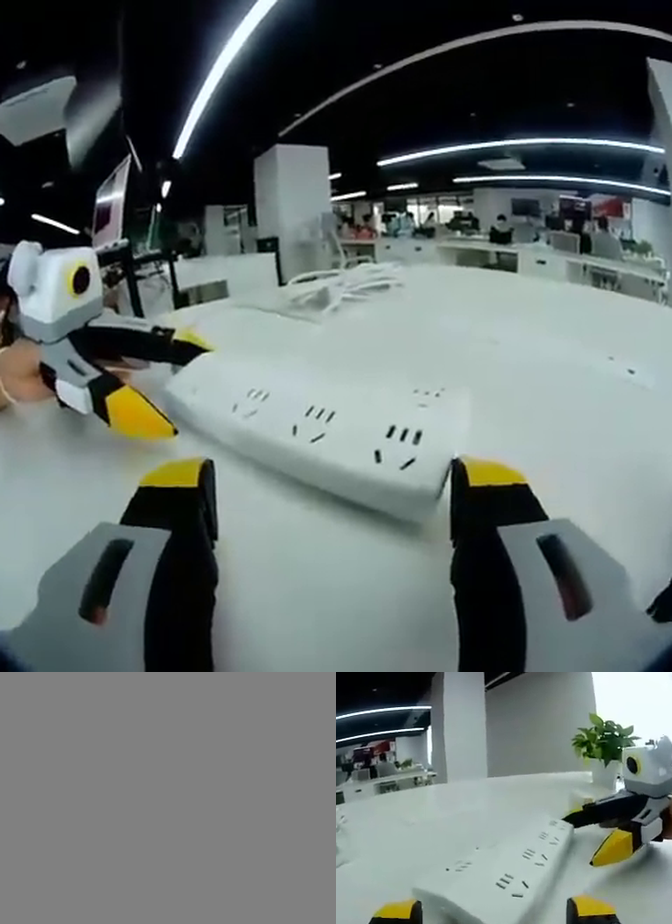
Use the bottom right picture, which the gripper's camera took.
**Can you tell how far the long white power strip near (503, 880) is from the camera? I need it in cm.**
Around 12.6cm

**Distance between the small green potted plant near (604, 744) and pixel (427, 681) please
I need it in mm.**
Around 3893mm

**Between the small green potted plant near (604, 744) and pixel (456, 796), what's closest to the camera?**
Pixel (456, 796)

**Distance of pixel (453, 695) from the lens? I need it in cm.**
Around 257.0cm

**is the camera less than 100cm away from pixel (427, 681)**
No

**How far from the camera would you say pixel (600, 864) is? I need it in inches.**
Around 5.9in

